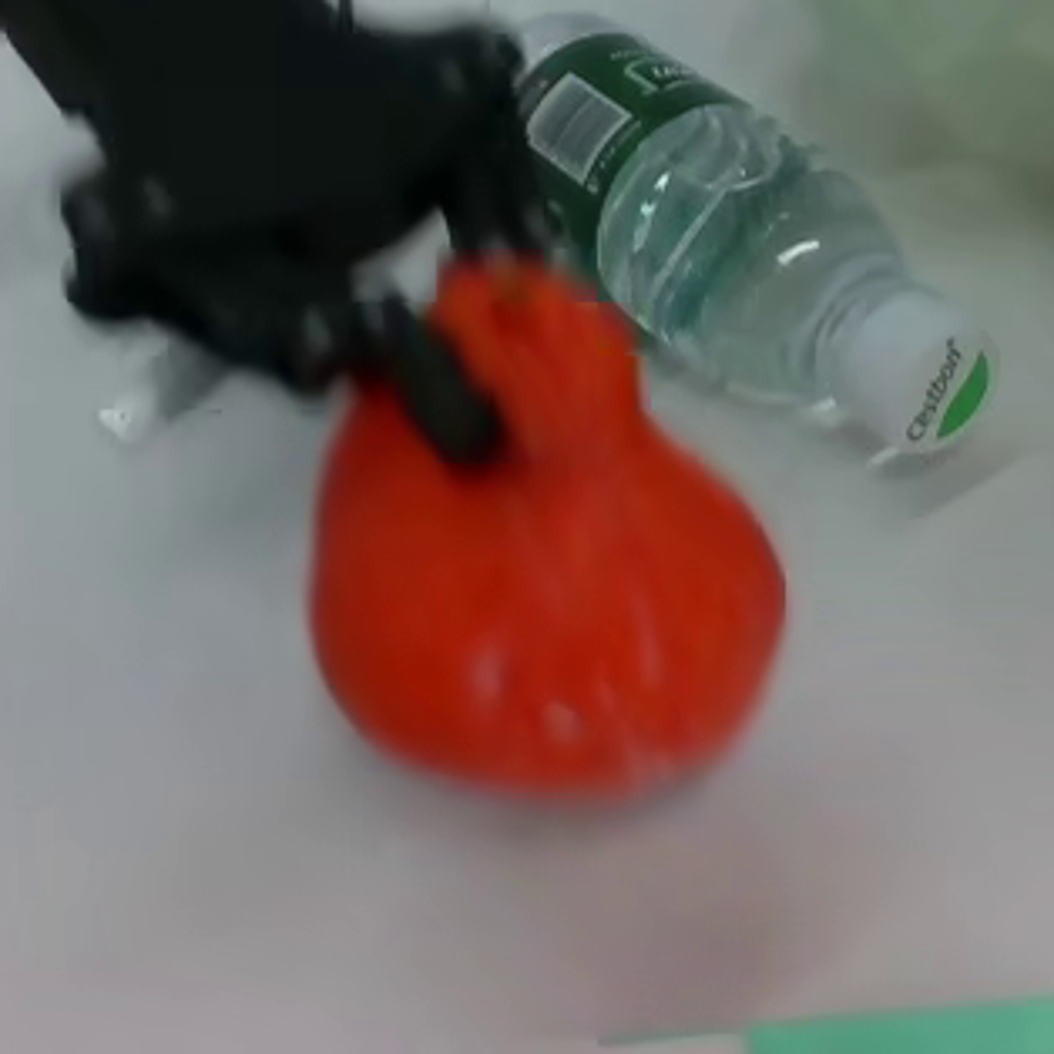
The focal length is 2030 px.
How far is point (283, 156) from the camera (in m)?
0.36
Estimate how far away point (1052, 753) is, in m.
0.39
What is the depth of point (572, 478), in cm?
34.2
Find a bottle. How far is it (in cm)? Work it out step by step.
Position in the image: (736, 246)
Edges: (660, 344), (807, 148)
Apparent size = √((807 - 660)² + (344 - 148)²) = 245 px
Physical size ≈ 5.8 cm
Depth = focal length × physical size / apparent size = 2030 × 5.8 / 245 = 48.1 cm
